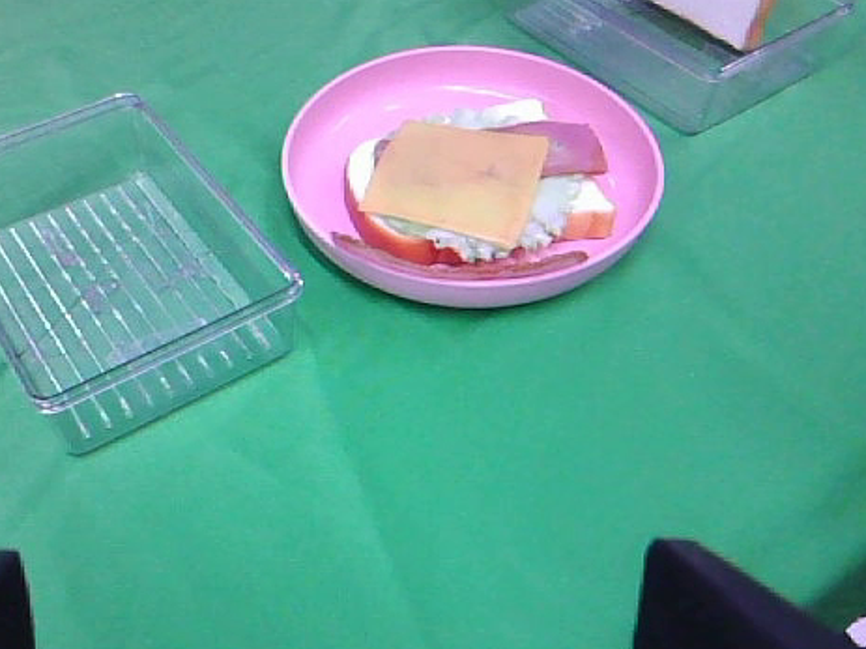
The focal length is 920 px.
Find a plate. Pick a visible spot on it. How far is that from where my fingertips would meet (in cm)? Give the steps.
Where the fingertips would meet: at (330, 609), depth ≈ 12.1 cm
Plate: at (395, 88), depth ≈ 57.7 cm
Ahead = object depth - fingertip depth = 57.7 - 12.1 = 45.6 cm
Right of the fingertips ≈ 4.0 cm
Down from the fingertips ≈ -20.5 cm
Straight-line distance = √(ahead² + right² + down²) = √(45.6² + 4.0² + (-20.5)²) = 50.2 cm
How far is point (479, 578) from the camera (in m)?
0.386
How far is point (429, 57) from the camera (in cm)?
57.6
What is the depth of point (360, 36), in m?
0.651
